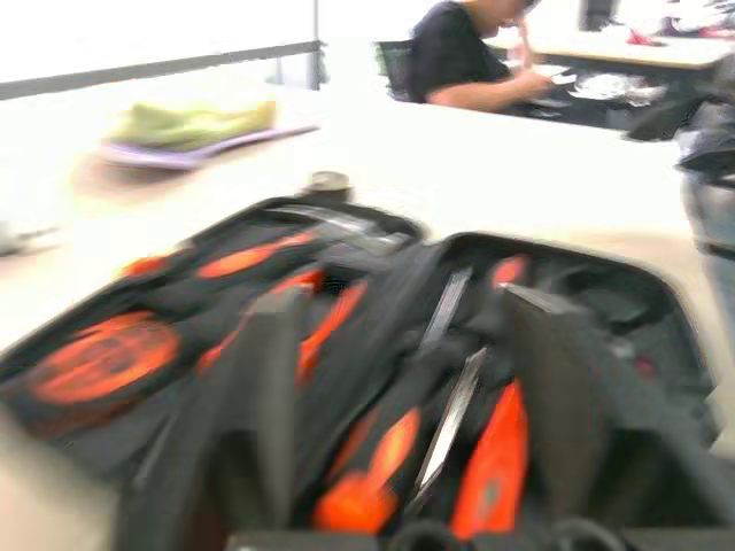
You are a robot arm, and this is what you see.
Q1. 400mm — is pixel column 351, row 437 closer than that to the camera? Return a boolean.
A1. True

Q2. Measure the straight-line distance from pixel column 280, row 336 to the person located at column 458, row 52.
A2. About 1167mm.

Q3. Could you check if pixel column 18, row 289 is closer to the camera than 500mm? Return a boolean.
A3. True

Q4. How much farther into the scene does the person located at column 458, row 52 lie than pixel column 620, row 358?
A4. About 1007mm.

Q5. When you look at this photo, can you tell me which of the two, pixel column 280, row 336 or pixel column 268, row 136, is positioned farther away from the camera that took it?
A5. Pixel column 268, row 136.

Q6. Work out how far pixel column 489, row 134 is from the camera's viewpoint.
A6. About 619mm.

